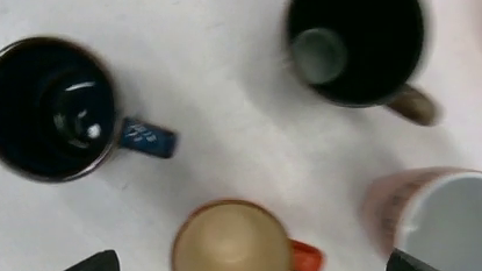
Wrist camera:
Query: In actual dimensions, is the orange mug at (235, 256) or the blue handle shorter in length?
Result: blue handle
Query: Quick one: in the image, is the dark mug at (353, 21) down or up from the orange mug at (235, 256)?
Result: up
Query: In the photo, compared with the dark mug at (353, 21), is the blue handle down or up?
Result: down
